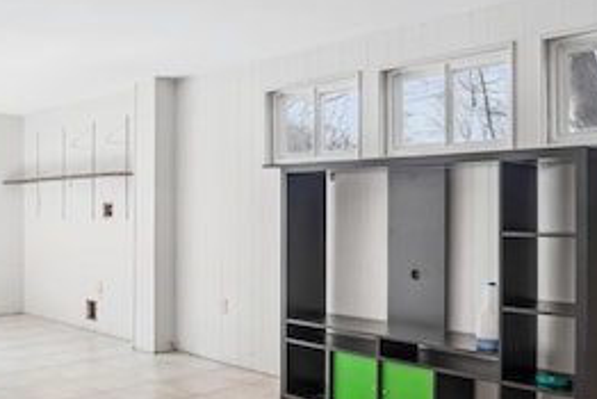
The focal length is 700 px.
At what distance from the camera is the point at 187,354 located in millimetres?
6249

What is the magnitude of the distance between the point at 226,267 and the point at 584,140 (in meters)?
2.99

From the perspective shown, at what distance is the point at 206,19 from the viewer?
4.47 m

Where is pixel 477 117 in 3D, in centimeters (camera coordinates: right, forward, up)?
(108, 445, 50)

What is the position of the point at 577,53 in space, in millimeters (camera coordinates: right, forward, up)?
(1529, 4099, 804)

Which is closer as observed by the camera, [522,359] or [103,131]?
[522,359]

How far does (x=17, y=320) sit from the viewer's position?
26.5ft

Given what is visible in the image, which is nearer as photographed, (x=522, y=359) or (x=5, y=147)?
(x=522, y=359)

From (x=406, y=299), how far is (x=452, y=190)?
76 cm

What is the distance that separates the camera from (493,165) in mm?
4189

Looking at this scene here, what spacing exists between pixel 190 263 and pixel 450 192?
2701 millimetres

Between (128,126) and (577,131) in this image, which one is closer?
(577,131)

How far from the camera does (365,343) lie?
4599 mm

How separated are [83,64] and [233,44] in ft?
4.73

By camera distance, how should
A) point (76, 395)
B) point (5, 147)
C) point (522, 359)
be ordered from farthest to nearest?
point (5, 147), point (76, 395), point (522, 359)

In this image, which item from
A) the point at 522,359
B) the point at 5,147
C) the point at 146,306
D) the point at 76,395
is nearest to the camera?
the point at 522,359

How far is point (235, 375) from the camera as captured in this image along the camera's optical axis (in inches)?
218

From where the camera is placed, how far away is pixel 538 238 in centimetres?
402

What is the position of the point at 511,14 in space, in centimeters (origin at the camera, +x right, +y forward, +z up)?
(121, 424, 107)

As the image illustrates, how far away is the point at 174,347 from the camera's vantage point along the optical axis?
6383 mm

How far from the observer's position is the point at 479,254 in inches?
168

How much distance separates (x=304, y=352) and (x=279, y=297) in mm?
560

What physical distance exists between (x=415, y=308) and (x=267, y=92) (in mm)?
2112
